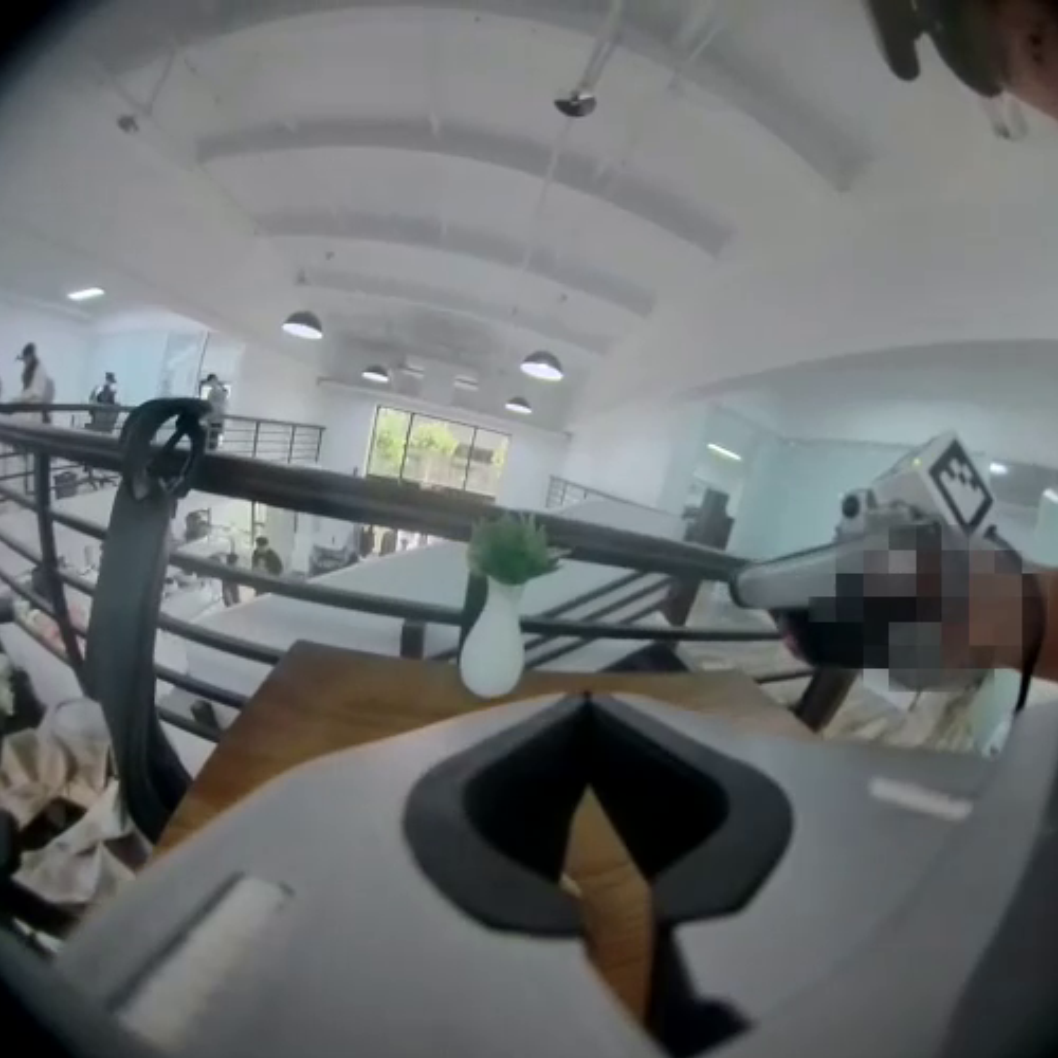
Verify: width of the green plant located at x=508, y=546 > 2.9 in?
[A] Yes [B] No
[A] Yes
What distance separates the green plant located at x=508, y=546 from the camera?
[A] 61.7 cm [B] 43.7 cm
[B] 43.7 cm
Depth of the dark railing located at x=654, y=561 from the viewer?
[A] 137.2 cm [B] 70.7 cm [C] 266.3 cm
[B] 70.7 cm
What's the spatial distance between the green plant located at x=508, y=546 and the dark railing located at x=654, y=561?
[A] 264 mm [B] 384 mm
[B] 384 mm
